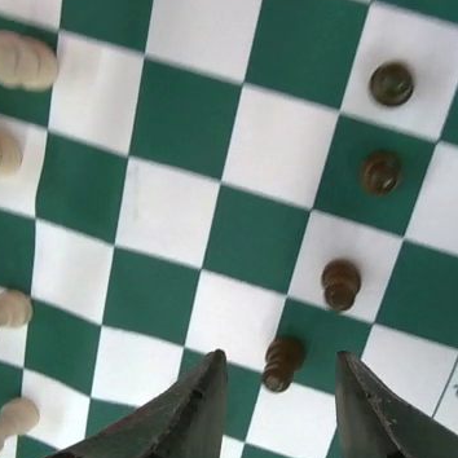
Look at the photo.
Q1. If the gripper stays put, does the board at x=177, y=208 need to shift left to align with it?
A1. no

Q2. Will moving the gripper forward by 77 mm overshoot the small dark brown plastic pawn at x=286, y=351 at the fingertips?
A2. yes

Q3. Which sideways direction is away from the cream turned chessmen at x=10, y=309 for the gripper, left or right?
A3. right

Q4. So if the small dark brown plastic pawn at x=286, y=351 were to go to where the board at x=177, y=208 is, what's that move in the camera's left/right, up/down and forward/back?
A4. 43 mm to the left, then 57 mm up, then 2 mm back

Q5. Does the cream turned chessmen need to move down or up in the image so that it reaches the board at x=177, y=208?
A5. up

